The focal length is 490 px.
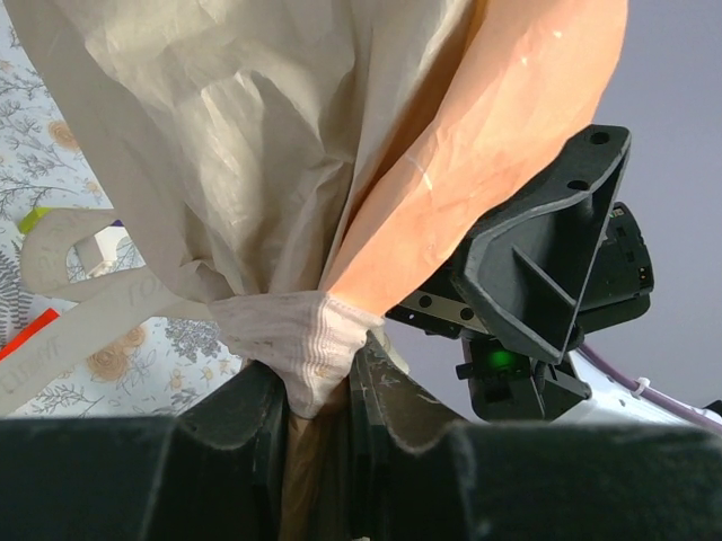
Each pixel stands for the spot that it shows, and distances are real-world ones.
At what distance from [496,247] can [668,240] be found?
62.8cm

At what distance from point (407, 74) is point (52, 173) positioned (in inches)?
19.97

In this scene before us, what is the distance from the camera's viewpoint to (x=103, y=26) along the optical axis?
0.094 m

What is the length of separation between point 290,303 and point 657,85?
2.196 ft

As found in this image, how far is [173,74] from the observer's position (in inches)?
3.95

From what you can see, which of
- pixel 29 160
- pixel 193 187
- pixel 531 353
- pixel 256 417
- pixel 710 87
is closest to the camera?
pixel 256 417

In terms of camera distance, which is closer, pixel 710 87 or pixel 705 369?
pixel 710 87

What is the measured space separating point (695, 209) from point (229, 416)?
729mm

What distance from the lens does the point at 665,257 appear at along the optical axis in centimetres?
66.6

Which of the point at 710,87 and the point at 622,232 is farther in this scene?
the point at 710,87

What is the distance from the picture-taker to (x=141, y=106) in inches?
3.98

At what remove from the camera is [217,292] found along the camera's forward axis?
0.116 m

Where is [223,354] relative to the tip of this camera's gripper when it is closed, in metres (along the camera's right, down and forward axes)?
(-0.152, 0.079, 0.417)

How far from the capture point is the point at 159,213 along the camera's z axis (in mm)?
117

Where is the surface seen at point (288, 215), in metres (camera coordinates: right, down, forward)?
(-0.017, -0.013, 0.115)

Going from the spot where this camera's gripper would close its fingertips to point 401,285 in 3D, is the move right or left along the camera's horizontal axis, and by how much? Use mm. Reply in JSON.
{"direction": "right", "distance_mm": 19}

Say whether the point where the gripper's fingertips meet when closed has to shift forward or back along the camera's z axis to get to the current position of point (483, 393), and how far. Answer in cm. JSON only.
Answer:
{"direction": "forward", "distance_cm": 17.2}

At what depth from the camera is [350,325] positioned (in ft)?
0.333

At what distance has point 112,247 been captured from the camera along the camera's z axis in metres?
0.464

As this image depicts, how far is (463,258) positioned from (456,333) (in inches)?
3.73

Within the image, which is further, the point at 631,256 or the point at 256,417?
the point at 631,256

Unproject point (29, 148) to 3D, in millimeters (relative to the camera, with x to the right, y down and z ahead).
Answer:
(-340, -126, 477)

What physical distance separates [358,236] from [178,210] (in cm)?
4.5

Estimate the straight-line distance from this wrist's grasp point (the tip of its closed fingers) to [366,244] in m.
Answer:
0.055

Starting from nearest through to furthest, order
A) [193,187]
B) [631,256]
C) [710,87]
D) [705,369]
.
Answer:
1. [193,187]
2. [631,256]
3. [710,87]
4. [705,369]

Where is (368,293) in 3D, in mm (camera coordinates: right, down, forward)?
(1, 5, 107)

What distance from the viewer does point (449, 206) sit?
4.29 inches
